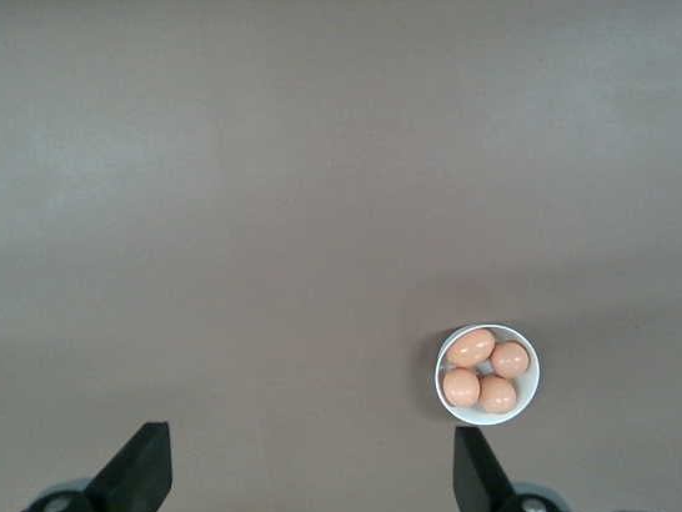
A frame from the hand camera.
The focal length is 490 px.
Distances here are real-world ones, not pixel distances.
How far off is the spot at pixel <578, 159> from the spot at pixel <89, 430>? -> 67.1 cm
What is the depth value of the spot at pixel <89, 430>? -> 59.4 cm
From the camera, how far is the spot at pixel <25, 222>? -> 56.2 cm
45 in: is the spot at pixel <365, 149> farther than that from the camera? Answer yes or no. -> no
